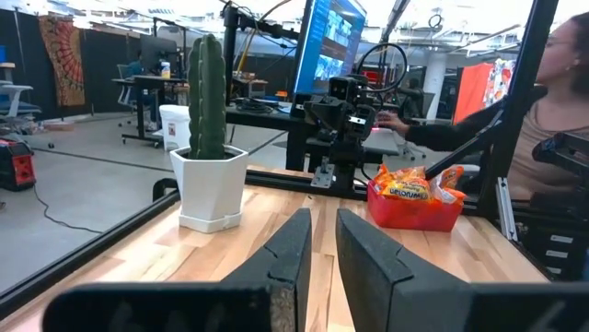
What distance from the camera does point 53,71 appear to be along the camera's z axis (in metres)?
4.64

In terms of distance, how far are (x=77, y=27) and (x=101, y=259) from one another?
5.88 m

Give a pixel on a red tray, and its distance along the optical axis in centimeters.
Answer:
(415, 211), 62.3 centimeters

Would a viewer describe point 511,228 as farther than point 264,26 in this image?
No

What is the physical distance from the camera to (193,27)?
500.8 centimetres

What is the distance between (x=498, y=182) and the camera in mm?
703

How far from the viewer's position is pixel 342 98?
0.61 m

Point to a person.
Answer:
(561, 101)

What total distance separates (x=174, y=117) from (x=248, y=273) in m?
4.39

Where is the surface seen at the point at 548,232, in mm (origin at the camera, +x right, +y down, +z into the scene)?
(599, 153, 704)

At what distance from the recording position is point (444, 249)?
56.7 cm

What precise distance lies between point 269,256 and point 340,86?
58.0 centimetres

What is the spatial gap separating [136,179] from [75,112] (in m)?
3.00

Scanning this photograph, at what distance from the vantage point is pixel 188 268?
44.7 centimetres

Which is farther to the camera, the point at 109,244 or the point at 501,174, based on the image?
the point at 501,174

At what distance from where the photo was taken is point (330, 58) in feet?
4.00

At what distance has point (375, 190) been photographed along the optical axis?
666mm

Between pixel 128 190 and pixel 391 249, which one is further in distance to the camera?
pixel 128 190

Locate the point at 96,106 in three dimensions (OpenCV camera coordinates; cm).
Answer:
(-353.5, -109.4, 519.5)
